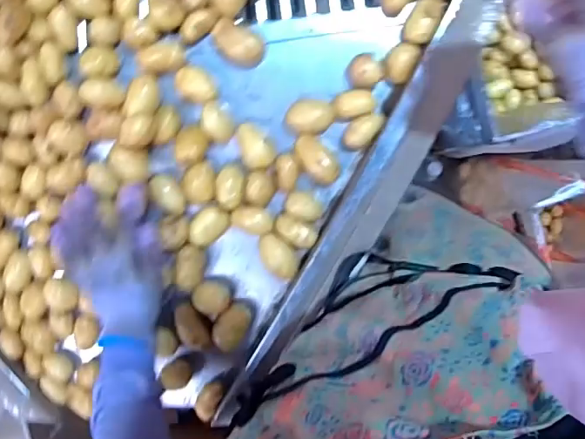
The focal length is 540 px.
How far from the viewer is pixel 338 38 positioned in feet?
1.832

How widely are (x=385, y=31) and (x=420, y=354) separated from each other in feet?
1.240

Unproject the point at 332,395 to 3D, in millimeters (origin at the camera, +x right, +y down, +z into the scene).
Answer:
(23, 109, 318)

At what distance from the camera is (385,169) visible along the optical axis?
0.548m

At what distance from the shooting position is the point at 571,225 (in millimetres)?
1159

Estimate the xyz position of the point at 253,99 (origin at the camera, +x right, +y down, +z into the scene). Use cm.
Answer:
(-4.4, -13.4, 58.7)

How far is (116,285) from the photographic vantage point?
1.858 ft

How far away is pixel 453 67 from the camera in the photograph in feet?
1.708

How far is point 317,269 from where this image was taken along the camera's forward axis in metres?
0.574

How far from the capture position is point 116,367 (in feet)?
1.671

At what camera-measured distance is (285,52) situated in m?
0.573

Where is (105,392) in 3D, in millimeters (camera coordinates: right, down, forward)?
(-191, 184, 509)

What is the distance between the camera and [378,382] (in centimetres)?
32.3
